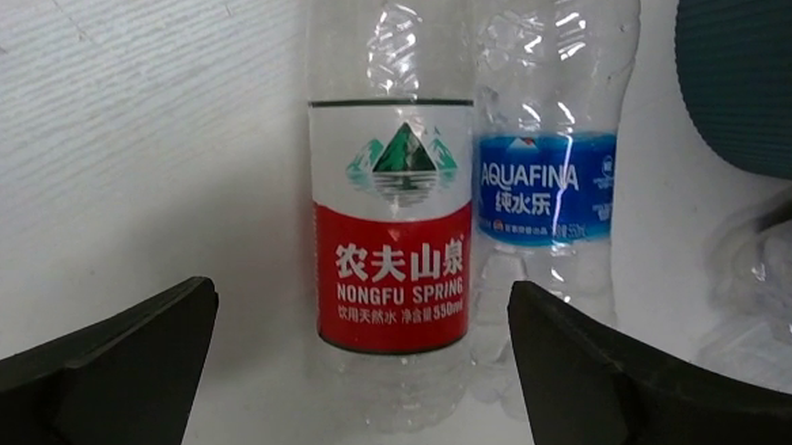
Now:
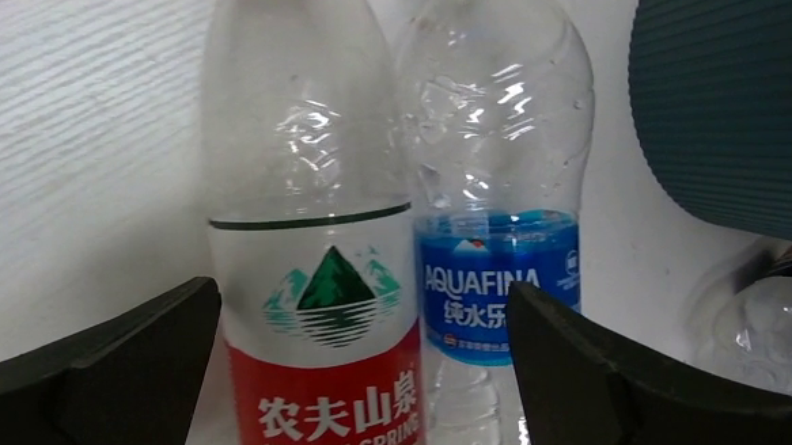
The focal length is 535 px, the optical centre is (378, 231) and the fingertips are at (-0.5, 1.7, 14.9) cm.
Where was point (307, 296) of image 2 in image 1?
[381, 161]
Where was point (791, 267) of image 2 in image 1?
out of view
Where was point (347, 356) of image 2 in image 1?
[409, 215]
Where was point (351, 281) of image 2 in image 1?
[417, 153]
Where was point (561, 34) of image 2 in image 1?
out of view
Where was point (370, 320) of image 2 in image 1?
[430, 188]
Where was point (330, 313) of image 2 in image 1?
[399, 178]
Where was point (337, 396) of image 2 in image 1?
[398, 247]
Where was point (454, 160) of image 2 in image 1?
[512, 77]
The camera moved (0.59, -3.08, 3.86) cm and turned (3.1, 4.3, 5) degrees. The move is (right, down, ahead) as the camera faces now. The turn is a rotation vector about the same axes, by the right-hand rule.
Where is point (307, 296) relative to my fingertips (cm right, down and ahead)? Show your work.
Match in image 1: (381, 161)
Lens distortion: small
Without the rotation = (381, 161) rotated by (-3.1, -4.3, -5) degrees = (336, 192)
Shift in y = 192 - 296 = -104 px
Pixels from centre = 192 - 231 = -39 px
Depth = (focal length × move down - pixels from centre × move ahead) / shift = (535 × (-3.08) - (-39) × 3.86) / (-104) = (-1647.8 - (-150.54)) / (-104) = -1497.26 / (-104) = 14.4 cm
Right of the camera = (x - centre x) × depth / focal length = (307 - 378) × 14.4 / 535 = -1.9 cm
Down from the camera = (y - centre y) × depth / focal length = (296 - 231) × 14.4 / 535 = 1.7 cm
From the fingertips = (right, down, depth) - fingertips = (-1.9, 1.7, 14.4) - (-0.5, 1.7, 14.9) = (-1.4, 0.0, -0.5) cm
If I closed now, would that point be between the fingertips? yes
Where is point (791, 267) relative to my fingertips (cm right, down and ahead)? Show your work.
Match in image 1: out of view, so can't triangulate
Estimated depth ≈ 27.1 cm
Right of the camera ≈ 21.2 cm
Down from the camera ≈ 1.9 cm
From the fingertips = (right, down, depth) - fingertips = (21.2, 1.9, 27.1) - (-0.5, 1.7, 14.9) = (21.7, 0.2, 12.2) cm
If I closed now, would that point be between the fingertips? no
